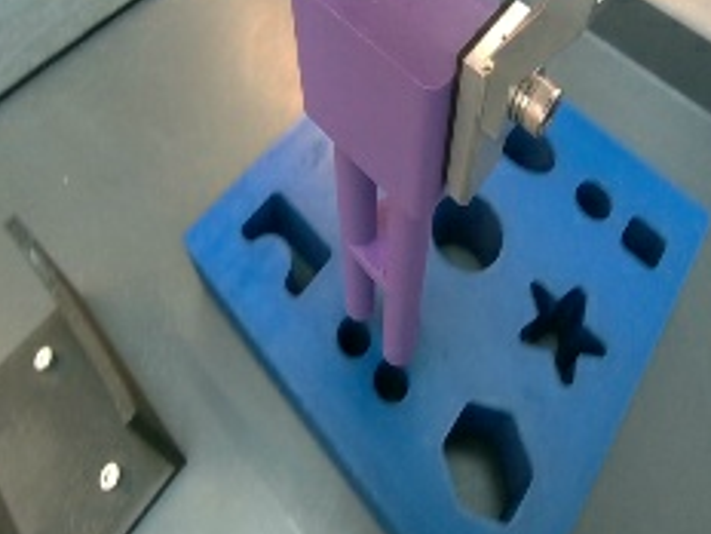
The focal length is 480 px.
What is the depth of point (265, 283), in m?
0.260
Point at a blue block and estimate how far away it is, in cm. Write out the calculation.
Pixel: (479, 391)
Edges: (316, 434), (656, 178)
Size in the image = √((656 - 316)² + (434 - 178)²) = 426 px
Physical size ≈ 23.0 cm
Depth = focal length · physical size / size in the image = 480 · 23.0 / 426 = 25.9 cm
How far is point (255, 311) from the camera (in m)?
0.253
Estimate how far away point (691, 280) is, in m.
0.316
